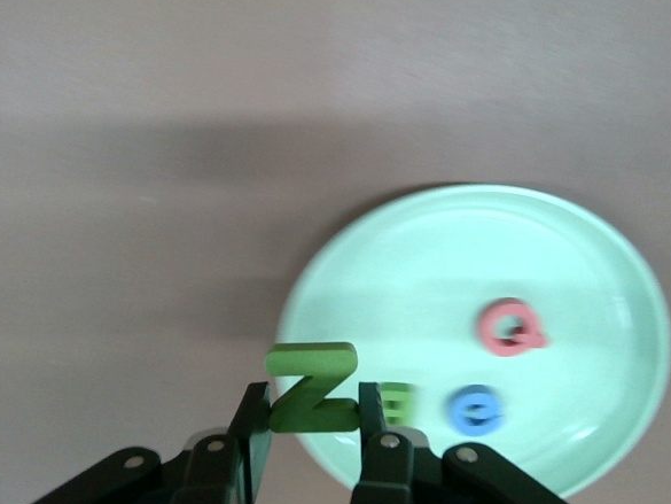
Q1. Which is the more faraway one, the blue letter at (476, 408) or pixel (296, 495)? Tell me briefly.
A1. Farther: pixel (296, 495)

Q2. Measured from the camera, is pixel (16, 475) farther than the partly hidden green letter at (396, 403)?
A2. yep

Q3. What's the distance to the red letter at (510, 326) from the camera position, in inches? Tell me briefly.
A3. 9.6 inches, roughly.

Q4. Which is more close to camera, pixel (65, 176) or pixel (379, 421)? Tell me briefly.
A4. The nearer one is pixel (379, 421).

